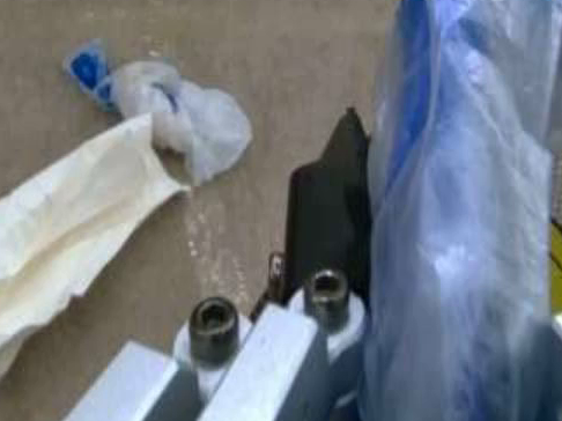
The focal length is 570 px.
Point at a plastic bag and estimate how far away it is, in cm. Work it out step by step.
Location: (200, 122)
Edge pixels: (95, 40), (236, 160)
Apparent size = sqrt((236 - 95)^2 + (160 - 40)^2) = 185 px
Actual size ≈ 19.7 cm
Distance from the camera = focal length * actual size / apparent size = 570 * 19.7 / 185 = 60.7 cm
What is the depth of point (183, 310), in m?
0.486
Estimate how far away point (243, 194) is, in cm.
57.6
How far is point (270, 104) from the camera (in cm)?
66.2
